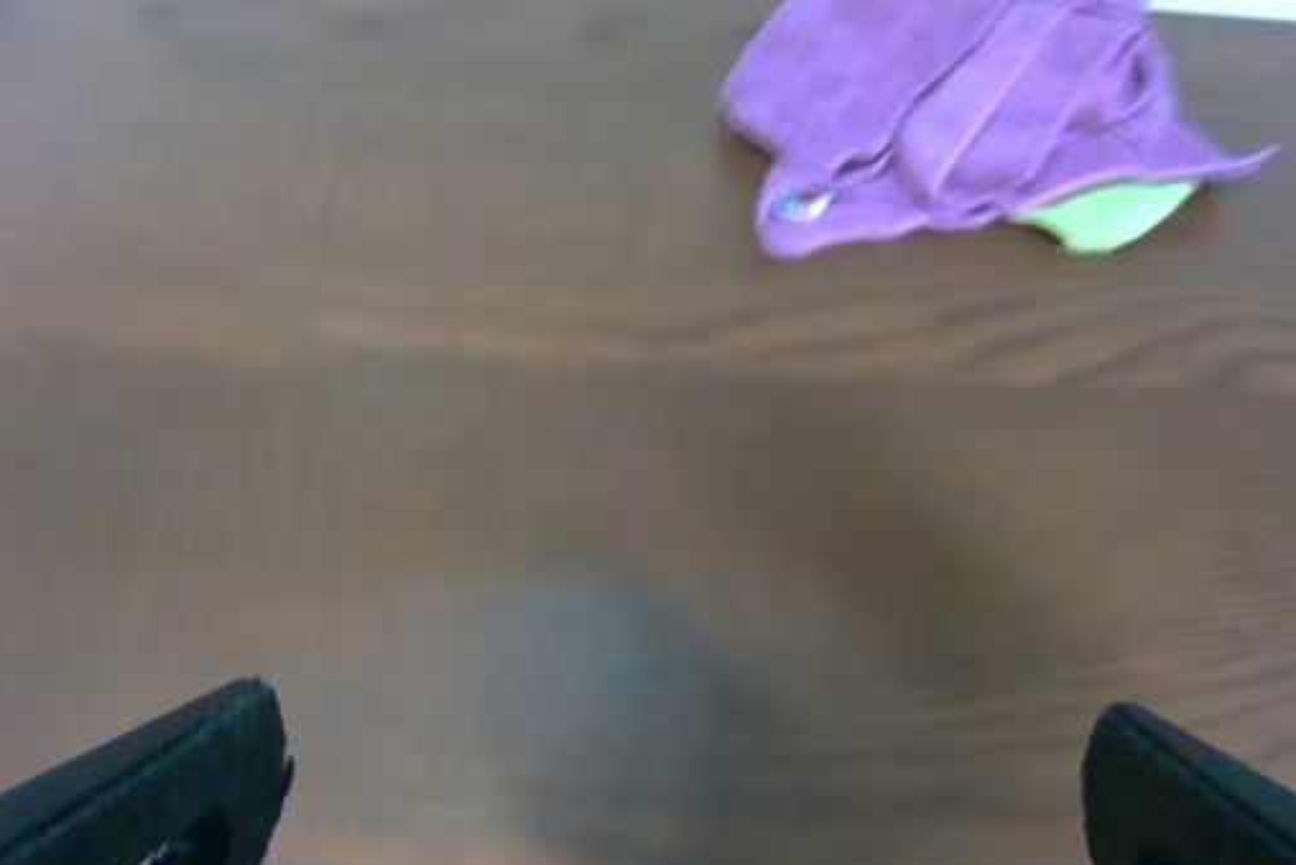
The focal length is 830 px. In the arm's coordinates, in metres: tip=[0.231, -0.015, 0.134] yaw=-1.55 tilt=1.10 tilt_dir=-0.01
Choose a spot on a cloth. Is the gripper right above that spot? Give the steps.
Cloth: pixel (940, 113)
Spot straight below the gripper: below the picture
Gap right in the picture ≈ 0.126 m
Gap up in the picture ≈ 0.337 m
Picture right, in the arm's axes = (cos(yaw), sin(yaw)) = (cos(-1.55), sin(-1.55)) = (0.021, -1.000)
Picture up, in the arm's axes = (-sin(yaw), cos(yaw)) = (1.000, 0.021)
Move = gap right × picture right + gap up × picture up = 0.126 × (0.021, -1.000) + 0.337 × (1.000, 0.021) = (0.340, -0.119) m
Goal = tip + move = (0.231, -0.015) + (0.340, -0.119) = (0.571, -0.134) m
Distance to move = √(0.340² + (-0.119)²) = 0.360 m
Lined up (within 0.02 m)? 0.360 ≥ 0.02, so no
